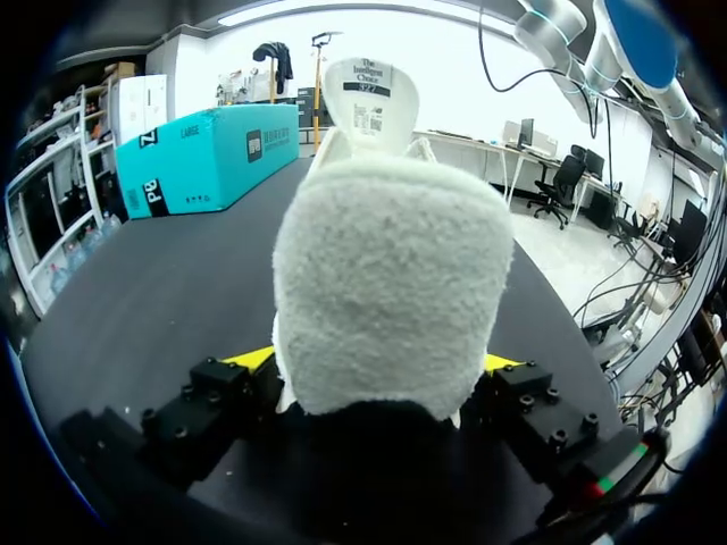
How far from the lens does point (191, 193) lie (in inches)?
11.02

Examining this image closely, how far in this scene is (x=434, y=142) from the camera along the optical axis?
8.873 ft

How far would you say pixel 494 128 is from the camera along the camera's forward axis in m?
2.49

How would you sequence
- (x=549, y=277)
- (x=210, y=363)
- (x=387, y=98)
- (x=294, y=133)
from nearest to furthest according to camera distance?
(x=210, y=363), (x=387, y=98), (x=294, y=133), (x=549, y=277)

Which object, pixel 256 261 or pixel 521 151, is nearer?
pixel 256 261

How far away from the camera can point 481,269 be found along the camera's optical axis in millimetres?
47

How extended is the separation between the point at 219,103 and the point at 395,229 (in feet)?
12.69

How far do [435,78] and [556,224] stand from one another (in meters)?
2.40

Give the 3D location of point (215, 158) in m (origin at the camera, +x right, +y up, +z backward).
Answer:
(-0.211, 0.149, -0.255)

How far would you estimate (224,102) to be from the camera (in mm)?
2305

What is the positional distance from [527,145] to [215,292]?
3.27 metres

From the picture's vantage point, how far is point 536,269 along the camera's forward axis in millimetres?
224

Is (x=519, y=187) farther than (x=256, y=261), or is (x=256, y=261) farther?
(x=519, y=187)

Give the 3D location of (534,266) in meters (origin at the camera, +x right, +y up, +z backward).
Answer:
(0.191, 0.001, -0.229)

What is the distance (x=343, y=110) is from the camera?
13.2cm

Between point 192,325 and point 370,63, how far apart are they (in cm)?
22.1

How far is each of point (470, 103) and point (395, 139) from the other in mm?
3249

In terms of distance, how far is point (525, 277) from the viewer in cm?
21.0

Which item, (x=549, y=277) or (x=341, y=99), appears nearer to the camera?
(x=341, y=99)

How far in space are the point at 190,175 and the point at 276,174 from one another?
8.57 inches

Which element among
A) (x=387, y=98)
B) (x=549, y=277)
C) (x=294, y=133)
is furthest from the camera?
(x=549, y=277)

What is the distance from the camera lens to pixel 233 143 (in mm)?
287

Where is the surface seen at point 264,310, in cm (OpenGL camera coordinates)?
(-7.6, -3.2, -16.0)
